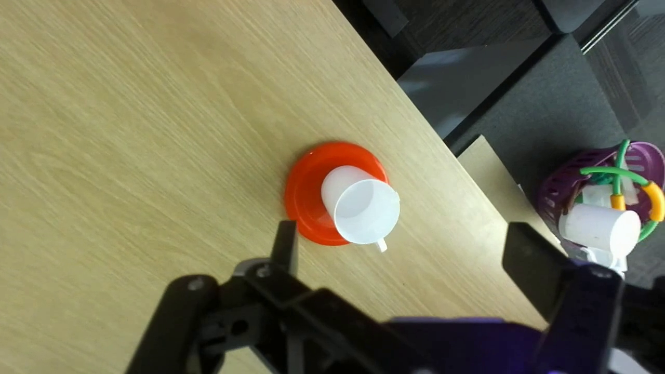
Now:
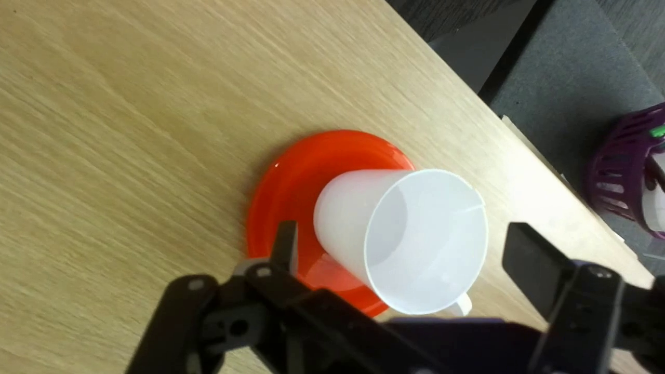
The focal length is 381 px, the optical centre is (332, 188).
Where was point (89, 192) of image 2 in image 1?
[216, 154]
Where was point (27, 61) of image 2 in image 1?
[200, 89]
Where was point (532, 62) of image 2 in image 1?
[515, 98]
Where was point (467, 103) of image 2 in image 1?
[428, 136]
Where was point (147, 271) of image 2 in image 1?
[235, 196]
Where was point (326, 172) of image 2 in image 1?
[332, 164]
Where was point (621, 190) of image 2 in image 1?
[553, 205]
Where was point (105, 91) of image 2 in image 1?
[231, 107]
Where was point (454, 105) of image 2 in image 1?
[419, 136]
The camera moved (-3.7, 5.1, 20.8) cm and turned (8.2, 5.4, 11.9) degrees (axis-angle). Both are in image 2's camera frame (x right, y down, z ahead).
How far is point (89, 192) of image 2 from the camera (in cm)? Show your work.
Same point in image 1: (216, 154)
Lens distortion: small
Corrected for the turn = (216, 154) rotated by (-8.2, -5.4, -11.9) degrees = (176, 237)
Shift in x = 176 - 89 = 87 px
Pixels from centre = 176 - 332 = -156 px
Depth = (focal length × move right - pixels from centre × move ahead) / shift = (381 × (-3.7) - (-156) × 20.8) / 87 = (-1409.7 - (-3244.8)) / 87 = 1835.1 / 87 = 21.1 cm
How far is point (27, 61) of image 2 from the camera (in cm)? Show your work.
Same point in image 1: (200, 89)
Lens distortion: small
Corrected for the turn = (200, 89) rotated by (-8.2, -5.4, -11.9) degrees = (149, 176)
Shift in x = 149 - 27 = 122 px
Pixels from centre = 149 - 332 = -183 px
Depth = (focal length × move right - pixels from centre × move ahead) / shift = (381 × (-3.7) - (-183) × 20.8) / 122 = (-1409.7 - (-3806.4)) / 122 = 2396.7 / 122 = 19.6 cm
